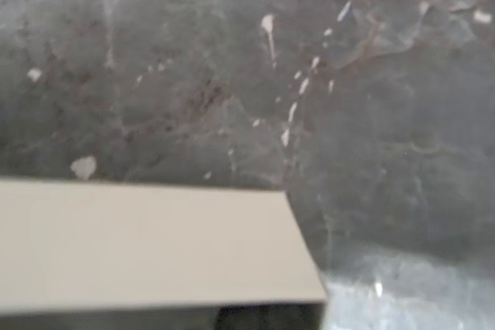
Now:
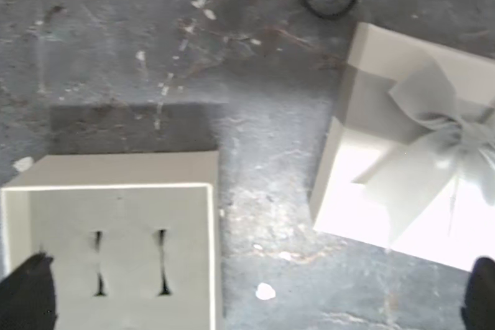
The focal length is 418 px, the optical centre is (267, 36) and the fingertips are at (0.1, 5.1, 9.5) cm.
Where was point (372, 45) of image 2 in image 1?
out of view
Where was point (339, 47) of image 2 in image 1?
out of view
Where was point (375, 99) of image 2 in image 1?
out of view
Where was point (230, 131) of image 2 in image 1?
[410, 166]
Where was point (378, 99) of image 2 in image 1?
out of view
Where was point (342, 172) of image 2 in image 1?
out of view
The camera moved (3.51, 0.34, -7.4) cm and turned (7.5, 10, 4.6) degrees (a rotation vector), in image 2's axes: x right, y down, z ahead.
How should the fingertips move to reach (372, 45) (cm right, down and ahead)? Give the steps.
Same point in image 1: out of view, so can't triangulate
Depth ~ 15.2 cm
Right of the camera = (x - centre x) * depth / focal length = (372 - 267) * 15.2 / 418 = 3.8 cm
Down from the camera = (y - centre y) * depth / focal length = (45 - 36) * 15.2 / 418 = 0.3 cm
From the fingertips = (right, down, depth) - fingertips = (3.8, 0.3, 15.2) - (0.1, 5.1, 9.5) = (3.7, -4.8, 5.7) cm
Between the fingers? no
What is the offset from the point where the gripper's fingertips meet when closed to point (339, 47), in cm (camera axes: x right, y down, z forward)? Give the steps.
Same point in image 1: out of view, so can't triangulate
Depth ~ 17.2 cm
Right of the camera = (x - centre x) * depth / focal length = (339 - 267) * 17.2 / 418 = 3.0 cm
Down from the camera = (y - centre y) * depth / focal length = (47 - 36) * 17.2 / 418 = 0.5 cm
From the fingertips = (right, down, depth) - fingertips = (3.0, 0.5, 17.2) - (0.1, 5.1, 9.5) = (2.9, -4.6, 7.7) cm
Between the fingers? no
